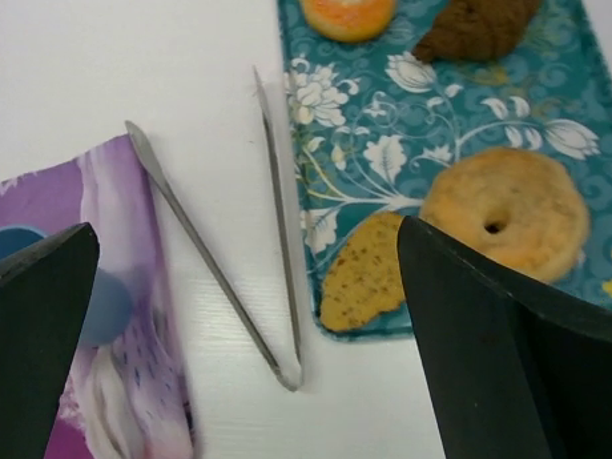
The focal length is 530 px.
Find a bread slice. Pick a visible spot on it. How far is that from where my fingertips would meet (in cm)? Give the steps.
Where the fingertips would meet: pixel (246, 234), depth ≈ 14.9 cm
Bread slice: pixel (365, 272), depth ≈ 39.2 cm
Ahead = object depth − fingertip depth = 39.2 − 14.9 = 24.3 cm
Right of the fingertips ≈ 8.0 cm
Down from the fingertips ≈ 6.0 cm
Distance = √(ahead² + right² + down²) = √(24.3² + 8.0² + 6.0²) = 26.3 cm
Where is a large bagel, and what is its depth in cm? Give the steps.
Pixel: (506, 210)
Opposite edges: (445, 170), (585, 240)
Apparent span = √((585 − 445)² + (240 − 170)²) = 157 px
Real span ≈ 10.3 cm
Distance from the camera = focal length × real span / apparent span = 530 × 10.3 / 157 = 34.8 cm
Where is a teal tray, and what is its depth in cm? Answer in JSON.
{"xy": [395, 129], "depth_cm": 45.0}
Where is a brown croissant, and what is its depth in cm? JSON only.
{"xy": [483, 20], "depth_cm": 42.4}
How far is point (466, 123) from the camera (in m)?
0.44
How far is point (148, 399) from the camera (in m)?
0.41
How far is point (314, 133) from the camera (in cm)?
46.3
